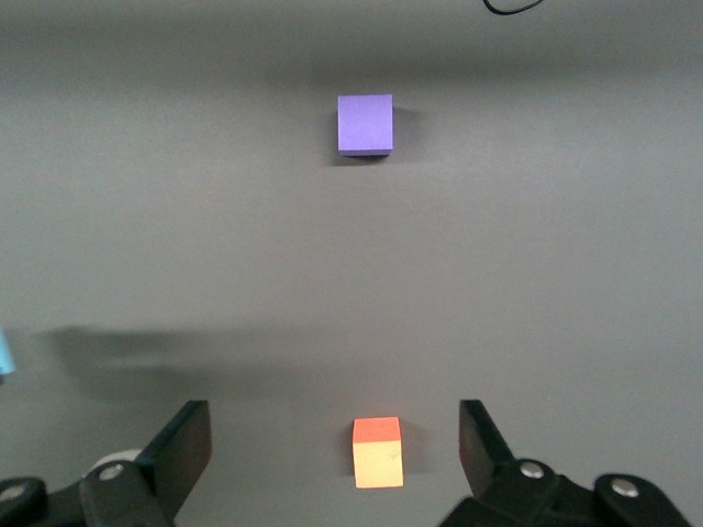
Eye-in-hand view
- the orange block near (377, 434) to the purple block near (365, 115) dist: 391 millimetres
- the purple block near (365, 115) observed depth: 474 millimetres
